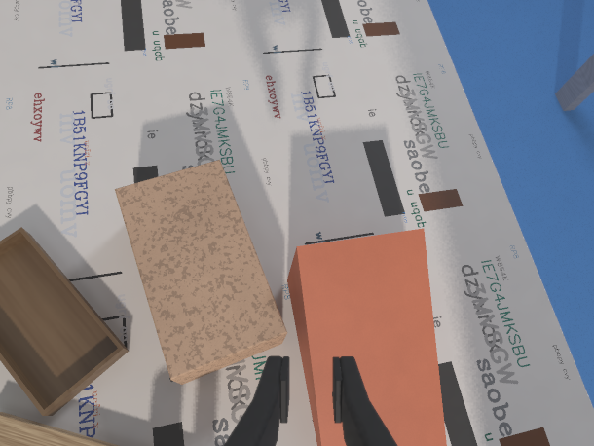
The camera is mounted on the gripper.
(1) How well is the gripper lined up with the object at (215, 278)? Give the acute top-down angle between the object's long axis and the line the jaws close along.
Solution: Roughly 67°.
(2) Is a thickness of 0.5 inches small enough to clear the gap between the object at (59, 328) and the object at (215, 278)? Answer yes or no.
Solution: Yes.
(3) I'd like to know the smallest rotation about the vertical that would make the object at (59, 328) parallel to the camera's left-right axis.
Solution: Roughly 46°.
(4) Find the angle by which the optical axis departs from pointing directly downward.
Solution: Roughly 24°.
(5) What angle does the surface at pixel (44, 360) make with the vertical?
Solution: Roughly 90°.
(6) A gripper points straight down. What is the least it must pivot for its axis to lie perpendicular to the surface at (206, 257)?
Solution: Roughly 0°.
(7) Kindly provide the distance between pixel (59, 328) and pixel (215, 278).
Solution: Roughly 4.3 inches.
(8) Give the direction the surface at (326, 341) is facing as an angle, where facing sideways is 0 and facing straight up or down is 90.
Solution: Roughly 65°.
